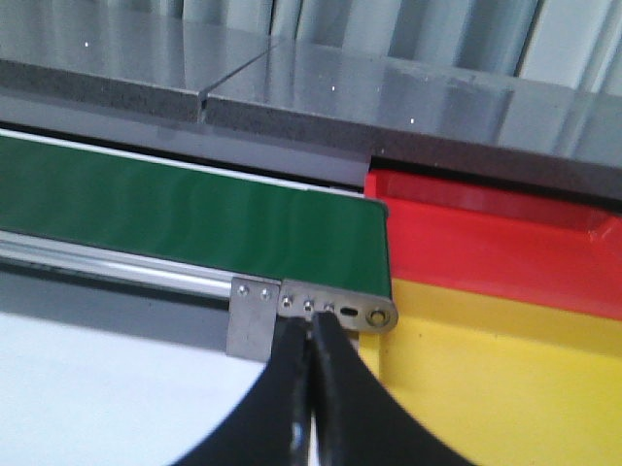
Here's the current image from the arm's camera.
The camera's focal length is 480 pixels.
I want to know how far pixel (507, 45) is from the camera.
Pixel (507, 45) appears at a camera distance of 113.2 centimetres.
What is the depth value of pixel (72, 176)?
From where the picture was taken, pixel (72, 176) is about 41.0 centimetres away.
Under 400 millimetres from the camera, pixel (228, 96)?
no
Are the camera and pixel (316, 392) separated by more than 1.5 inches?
yes
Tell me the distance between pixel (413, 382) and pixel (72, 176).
The segment joining pixel (413, 382) and pixel (72, 176) has a length of 32.3 centimetres.
